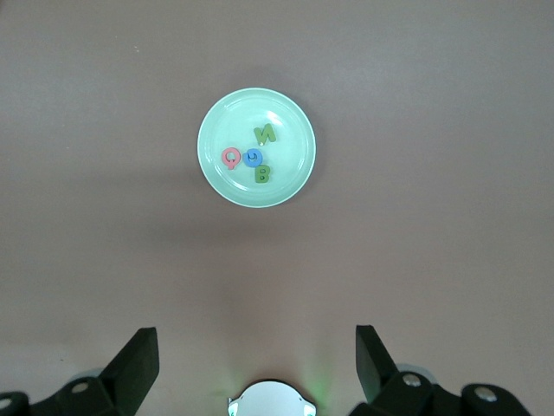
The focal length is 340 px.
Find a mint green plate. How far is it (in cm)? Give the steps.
Location: (247, 110)
Endpoints: (256, 87), (256, 207)
Apparent size = 207 - 87 = 120 px
True size ~ 19.8 cm
Distance from the camera = focal length * true size / apparent size = 340 * 19.8 / 120 = 56.1 cm
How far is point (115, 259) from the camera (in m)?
0.654
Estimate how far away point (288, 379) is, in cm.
70.3
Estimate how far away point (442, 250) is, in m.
0.610
